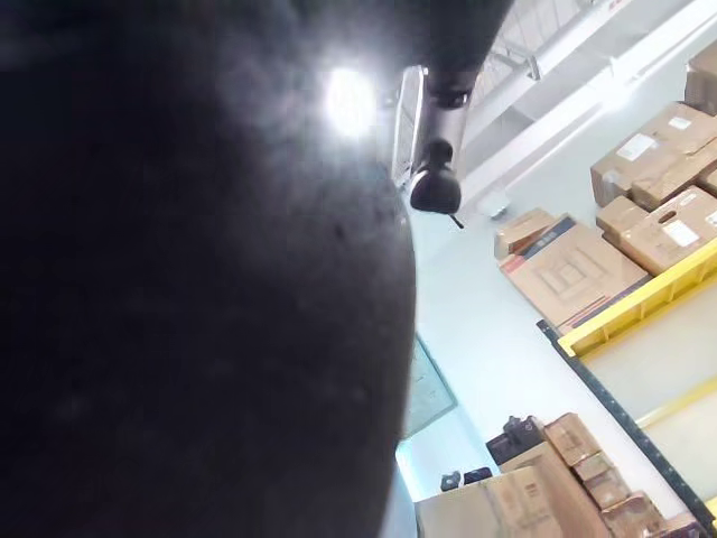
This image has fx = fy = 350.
Need to know how much deeper the spot at 641,191 is than the spot at 364,500. Use a full sentence.

The additional distance from the camera to the spot at 641,191, beyond the spot at 364,500, is 121.3 centimetres.

Give an estimate of the distance between the spot at 641,191 and the spot at 364,500. Use a full sentence.

Measured point to point, the spot at 641,191 and the spot at 364,500 are 167.3 centimetres apart.

How far back from the lens is the spot at 580,274? Use a full sentence.

From the viewpoint of this photo, the spot at 580,274 is 148.4 centimetres away.

How far is the spot at 366,128 from me, looking through this camera? Use a full sentence.

Relative to the camera, the spot at 366,128 sits at a depth of 7.0 centimetres.

